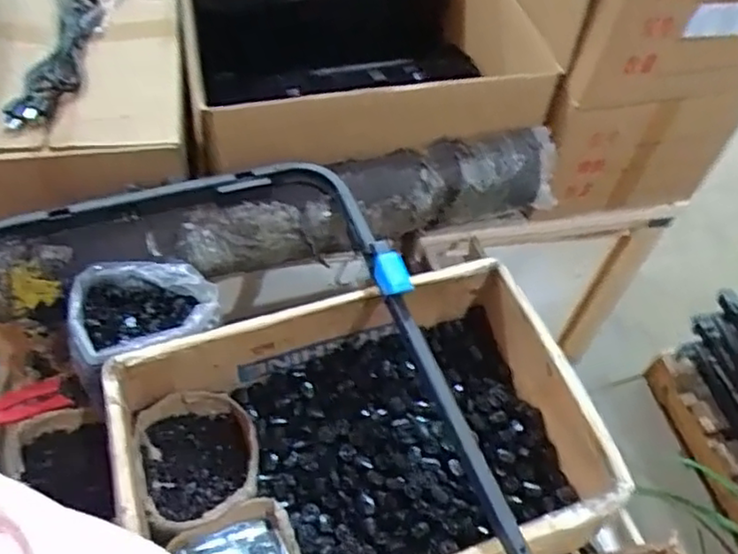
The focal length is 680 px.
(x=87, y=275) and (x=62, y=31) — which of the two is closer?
(x=87, y=275)

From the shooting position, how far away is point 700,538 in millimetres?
1536

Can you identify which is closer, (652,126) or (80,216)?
(80,216)

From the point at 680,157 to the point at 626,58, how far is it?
0.273 m

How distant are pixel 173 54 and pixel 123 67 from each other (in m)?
0.080

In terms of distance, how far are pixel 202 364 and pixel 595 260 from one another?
0.868 meters

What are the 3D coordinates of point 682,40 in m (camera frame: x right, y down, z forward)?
(0.433, -0.327, 0.934)

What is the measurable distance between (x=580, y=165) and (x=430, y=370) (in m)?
0.497

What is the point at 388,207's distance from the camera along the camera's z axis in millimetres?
963

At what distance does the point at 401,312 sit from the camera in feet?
2.598

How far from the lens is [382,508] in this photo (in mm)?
803

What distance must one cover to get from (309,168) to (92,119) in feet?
1.053

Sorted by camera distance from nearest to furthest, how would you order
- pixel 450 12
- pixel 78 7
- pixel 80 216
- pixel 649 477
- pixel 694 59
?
pixel 80 216, pixel 694 59, pixel 78 7, pixel 450 12, pixel 649 477

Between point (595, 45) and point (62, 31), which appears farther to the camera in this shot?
point (62, 31)

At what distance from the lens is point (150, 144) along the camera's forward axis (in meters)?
0.908

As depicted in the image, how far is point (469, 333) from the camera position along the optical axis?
964 millimetres

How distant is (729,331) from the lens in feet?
5.064

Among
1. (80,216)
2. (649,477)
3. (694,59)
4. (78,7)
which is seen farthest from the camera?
(649,477)

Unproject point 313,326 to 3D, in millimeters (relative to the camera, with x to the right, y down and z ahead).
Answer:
(-71, 63, 862)

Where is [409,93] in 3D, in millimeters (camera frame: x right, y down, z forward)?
(58, -264, 971)

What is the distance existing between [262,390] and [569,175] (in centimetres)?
59.1

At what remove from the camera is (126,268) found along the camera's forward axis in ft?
2.870

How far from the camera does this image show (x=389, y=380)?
2.955 ft
